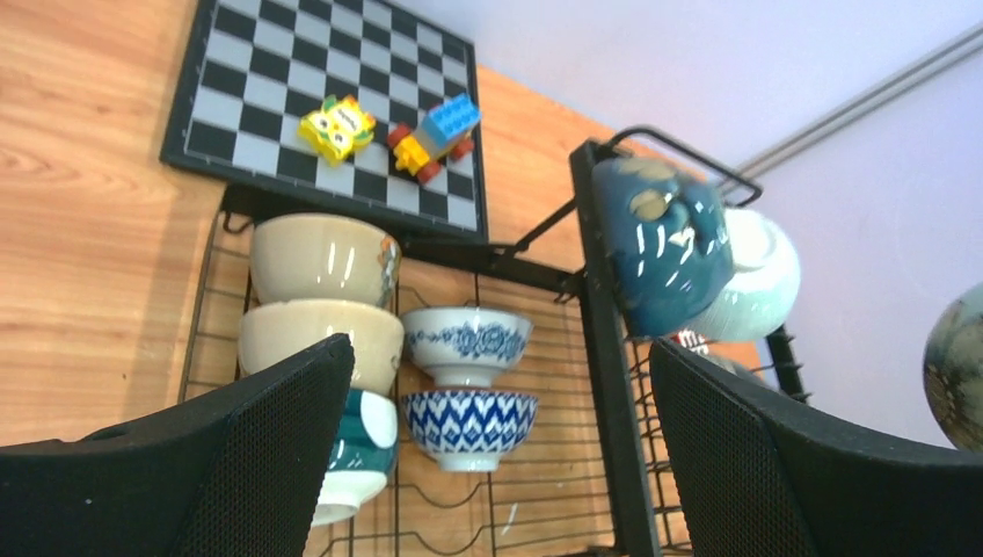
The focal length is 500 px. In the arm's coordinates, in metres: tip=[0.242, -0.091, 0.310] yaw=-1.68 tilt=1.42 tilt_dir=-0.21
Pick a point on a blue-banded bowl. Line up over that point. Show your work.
Blue-banded bowl: at (468, 424)
Spot straight below the gripper: (271, 474)
Gap right in the image: about 0.108 m
Gap up in the image: about 0.034 m
Image right, in the arm's axes = (cos(yaw), sin(yaw)) = (cos(-1.68), sin(-1.68)) = (-0.109, -0.994)
Image up, in the arm's axes = (-sin(yaw), cos(yaw)) = (0.994, -0.109)
Move = gap right * image right + gap up * image up = 0.108 * (-0.109, -0.994) + 0.034 * (0.994, -0.109) = (0.022, -0.111) m
New position = tip + move = (0.242, -0.091) + (0.022, -0.111) = (0.264, -0.202) m
Length of the move = sqrt(0.022^2 + (-0.111)^2) = 0.113 m
Lined up before moving (within 0.02 m)? 0.113 >= 0.02, so no
